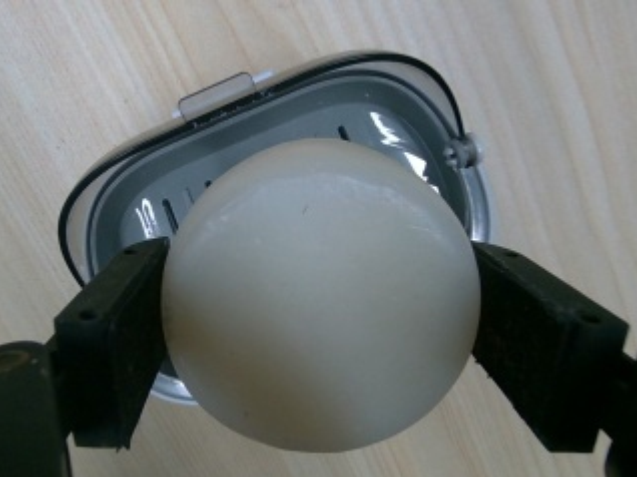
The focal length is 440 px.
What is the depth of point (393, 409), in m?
0.085
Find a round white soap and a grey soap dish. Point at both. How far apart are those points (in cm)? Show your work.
Round white soap: pixel (323, 295), depth ≈ 7.9 cm
Grey soap dish: pixel (123, 207), depth ≈ 14.9 cm
Offset across the image ≈ 6.5 cm
Depth offset = 14.9 − 7.9 = 7.0 cm
Total distance = √(offset across the image² + depth offset²) = √(6.5² + 7.0²) = 9.6 cm
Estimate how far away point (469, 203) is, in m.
0.137
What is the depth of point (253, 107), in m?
0.142
